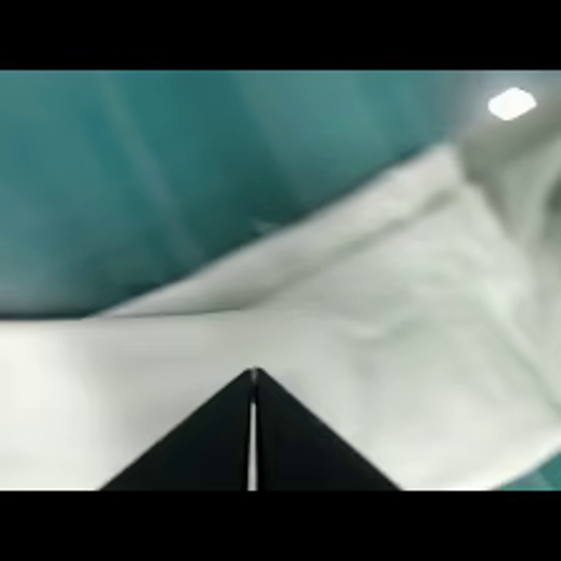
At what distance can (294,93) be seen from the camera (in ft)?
0.95

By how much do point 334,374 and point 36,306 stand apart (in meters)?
0.14

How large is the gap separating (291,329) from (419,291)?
6.7 cm

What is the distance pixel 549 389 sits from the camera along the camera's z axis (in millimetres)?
308

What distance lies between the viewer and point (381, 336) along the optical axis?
29.2cm

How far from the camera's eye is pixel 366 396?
289 millimetres

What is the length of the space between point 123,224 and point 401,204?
13.3 centimetres

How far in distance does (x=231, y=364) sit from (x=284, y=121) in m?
0.12

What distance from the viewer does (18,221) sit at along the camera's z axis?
0.26 m

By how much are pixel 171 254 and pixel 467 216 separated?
14.8 centimetres

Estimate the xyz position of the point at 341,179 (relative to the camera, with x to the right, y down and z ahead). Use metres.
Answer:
(0.039, -0.054, 0.291)

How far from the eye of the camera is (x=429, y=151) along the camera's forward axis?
29.9cm

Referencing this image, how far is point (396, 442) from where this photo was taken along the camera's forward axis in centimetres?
29.1

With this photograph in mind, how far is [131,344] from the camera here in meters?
0.27

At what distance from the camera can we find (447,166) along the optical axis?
0.30 metres

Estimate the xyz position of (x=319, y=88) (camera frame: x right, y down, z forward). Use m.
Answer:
(0.028, -0.098, 0.292)

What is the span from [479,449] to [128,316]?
18.4 cm

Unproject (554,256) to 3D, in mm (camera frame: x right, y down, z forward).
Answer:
(151, -17, 311)
